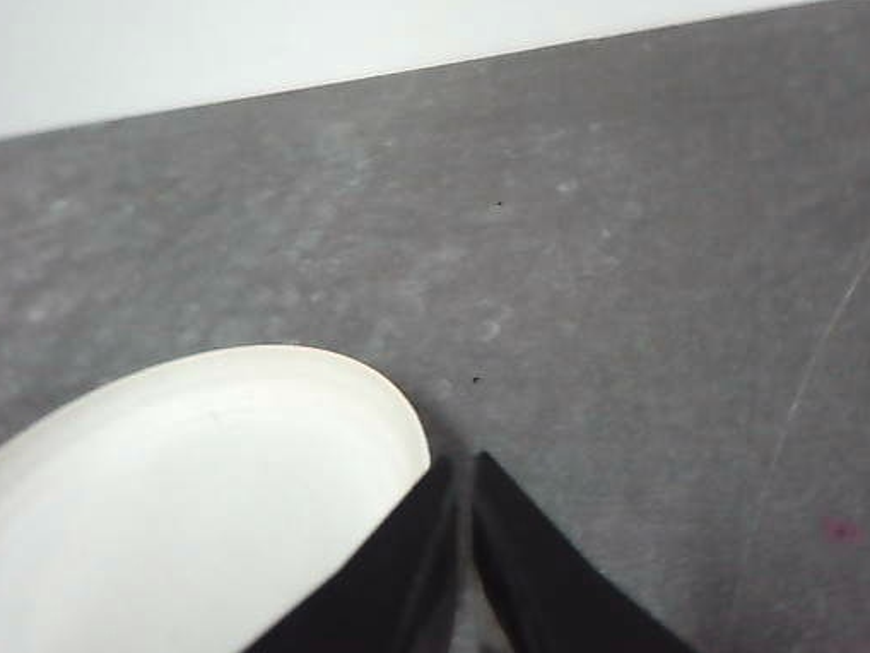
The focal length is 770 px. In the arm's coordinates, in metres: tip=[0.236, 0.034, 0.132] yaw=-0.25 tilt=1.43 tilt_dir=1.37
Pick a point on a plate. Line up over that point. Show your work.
Plate: pixel (175, 529)
Going straight down, the gripper lands: below the image
Offset right in the image ≈ -0.144 m
Offset up in the image ≈ 0.121 m
Image right, in the arm's axes = (cos(yaw), sin(yaw)) = (cos(-0.25), sin(-0.25)) = (0.969, -0.247)
Image up, in the arm's axes = (-sin(yaw), cos(yaw)) = (0.247, 0.969)
Move = offset right × image right + offset up × image up = -0.144 × (0.969, -0.247) + 0.121 × (0.247, 0.969) = (-0.110, 0.153) m
Target = tip + move = (0.236, 0.034) + (-0.110, 0.153) = (0.126, 0.187) m
Distance to move = √((-0.110)² + 0.153²) = 0.188 m
Lined up before the move (within 0.02 m)? 0.188 ≥ 0.02, so no
